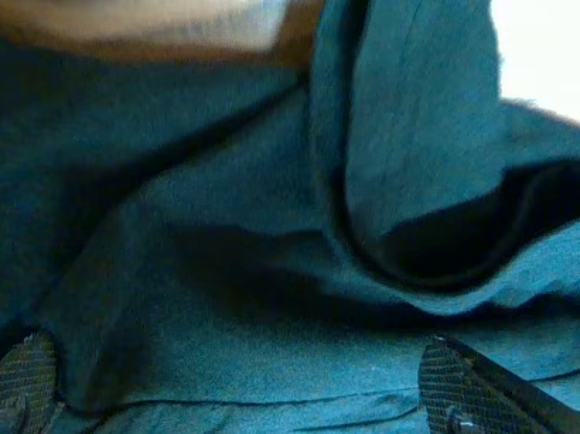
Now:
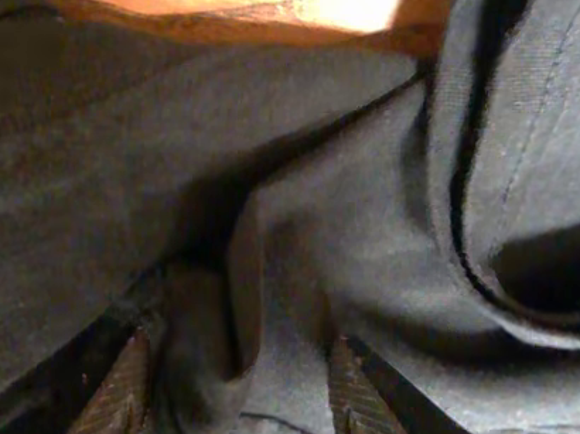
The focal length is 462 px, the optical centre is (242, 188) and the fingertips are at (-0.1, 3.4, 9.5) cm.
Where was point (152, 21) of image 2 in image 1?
[84, 43]
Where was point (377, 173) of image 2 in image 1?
[275, 162]
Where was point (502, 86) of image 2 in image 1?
[361, 90]
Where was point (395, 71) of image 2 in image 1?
[279, 79]
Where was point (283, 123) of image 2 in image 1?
[186, 123]
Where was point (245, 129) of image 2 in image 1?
[153, 128]
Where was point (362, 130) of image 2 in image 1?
[258, 127]
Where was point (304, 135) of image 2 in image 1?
[206, 131]
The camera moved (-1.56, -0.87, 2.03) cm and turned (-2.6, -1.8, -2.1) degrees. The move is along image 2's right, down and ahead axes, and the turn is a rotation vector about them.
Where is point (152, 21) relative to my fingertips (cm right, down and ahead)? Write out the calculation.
In image 1: (84, 43)
Lens distortion: small
With the camera's turn undone = (84, 43) rotated by (2.6, 1.8, 2.1) degrees = (104, 16)
Disparity in x = 104 - 152 = -48 px
Pixels from centre = 104 - 242 = -138 px
Depth = (focal length * move right - pixels from centre * move ahead) / disparity = (462 * (-1.56) - (-138) * 2.03) / (-48) = (-720.72 - (-280.14)) / (-48) = -440.58 / (-48) = 9.2 cm
Right of the camera = (x - centre x) * depth / focal length = (152 - 242) * 9.2 / 462 = -1.8 cm
Down from the camera = (y - centre y) * depth / focal length = (21 - 188) * 9.2 / 462 = -3.3 cm
From the fingertips = (right, down, depth) - fingertips = (-1.8, -3.3, 9.2) - (-0.1, 3.4, 9.5) = (-1.7, -6.7, -0.3) cm
Between the fingers? no
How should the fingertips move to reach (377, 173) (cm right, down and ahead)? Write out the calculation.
In image 1: (275, 162)
Lens distortion: small
With the camera's turn undone = (275, 162) rotated by (2.6, 1.8, 2.1) degrees = (291, 142)
Disparity in x = 291 - 377 = -86 px
Pixels from centre = 291 - 242 = 49 px
Depth = (focal length * move right - pixels from centre * move ahead) / disparity = (462 * (-1.56) - 49 * 2.03) / (-86) = (-720.72 - 99.47) / (-86) = -820.19 / (-86) = 9.5 cm
Right of the camera = (x - centre x) * depth / focal length = (377 - 242) * 9.5 / 462 = 2.8 cm
Down from the camera = (y - centre y) * depth / focal length = (173 - 188) * 9.5 / 462 = -0.3 cm
From the fingertips = (right, down, depth) - fingertips = (2.8, -0.3, 9.5) - (-0.1, 3.4, 9.5) = (2.9, -3.7, 0.0) cm
Between the fingers? no
